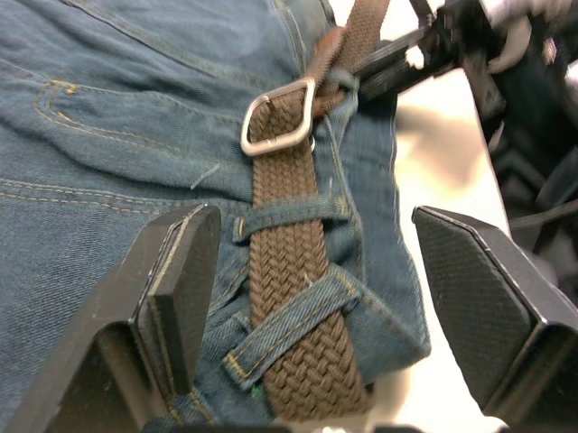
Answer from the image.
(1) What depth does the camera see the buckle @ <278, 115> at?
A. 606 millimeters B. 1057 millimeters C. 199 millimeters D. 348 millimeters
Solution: C
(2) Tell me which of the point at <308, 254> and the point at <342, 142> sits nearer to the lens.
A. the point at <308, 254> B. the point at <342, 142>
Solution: A
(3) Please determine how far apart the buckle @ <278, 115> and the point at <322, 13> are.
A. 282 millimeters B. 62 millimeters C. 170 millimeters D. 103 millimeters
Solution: C
